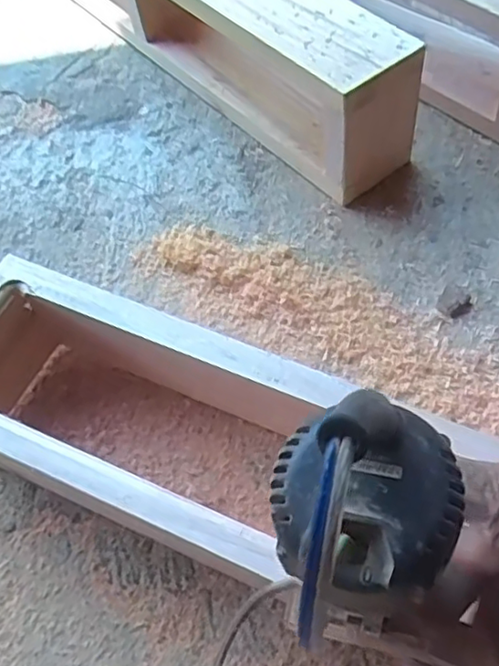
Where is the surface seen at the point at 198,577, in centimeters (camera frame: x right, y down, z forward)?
(-4.1, 20.0, 51.6)

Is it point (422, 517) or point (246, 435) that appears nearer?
point (422, 517)

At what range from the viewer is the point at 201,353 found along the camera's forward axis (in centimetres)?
49.5

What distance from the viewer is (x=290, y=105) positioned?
74.7 centimetres

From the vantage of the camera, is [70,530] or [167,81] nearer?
[70,530]

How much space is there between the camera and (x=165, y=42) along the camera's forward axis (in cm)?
84.3

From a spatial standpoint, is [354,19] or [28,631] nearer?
[28,631]

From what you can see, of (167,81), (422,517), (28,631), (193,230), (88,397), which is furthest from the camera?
(167,81)

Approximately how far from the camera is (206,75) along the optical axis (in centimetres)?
79.8

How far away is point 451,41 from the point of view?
77.6 centimetres

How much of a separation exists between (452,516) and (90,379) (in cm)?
46.4

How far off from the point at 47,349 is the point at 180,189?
9.76 inches

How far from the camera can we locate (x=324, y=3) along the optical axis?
2.126 feet

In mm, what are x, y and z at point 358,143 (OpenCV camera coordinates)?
(113, -195, 642)

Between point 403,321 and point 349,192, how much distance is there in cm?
16.8

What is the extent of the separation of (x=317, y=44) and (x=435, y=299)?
0.277 m

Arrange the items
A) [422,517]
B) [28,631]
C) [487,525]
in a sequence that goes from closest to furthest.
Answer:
[422,517]
[487,525]
[28,631]

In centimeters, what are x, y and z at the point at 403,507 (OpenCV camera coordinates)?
(5.6, 6.3, 22.1)

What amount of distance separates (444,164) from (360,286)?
0.667 ft

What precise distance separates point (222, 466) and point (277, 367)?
0.132 meters

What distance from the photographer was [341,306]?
2.060 feet

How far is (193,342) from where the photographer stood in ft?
1.638

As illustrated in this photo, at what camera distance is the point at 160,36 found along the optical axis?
84.0 cm
